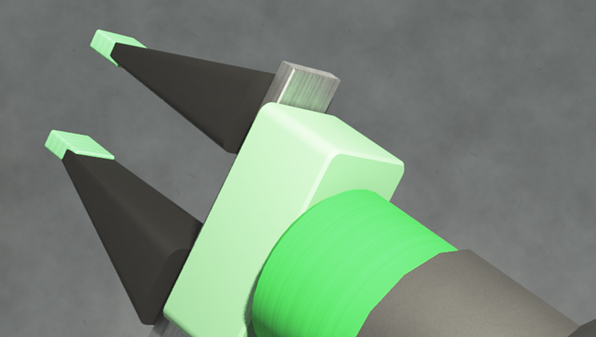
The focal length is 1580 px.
what is distance between point <260, 195> and point <183, 300>
[centimetres] Roughly is fine.
4 cm

Looking at this photo, would you say point <129, 249> is nearer to the camera than point <188, 156>? Write 1 for yes and 0 for no.
1

Point <214, 324> — depth? [centimetres] Roughly is fine.
47 cm

Point <183, 300> — depth? [centimetres] Roughly is fine.
48 cm

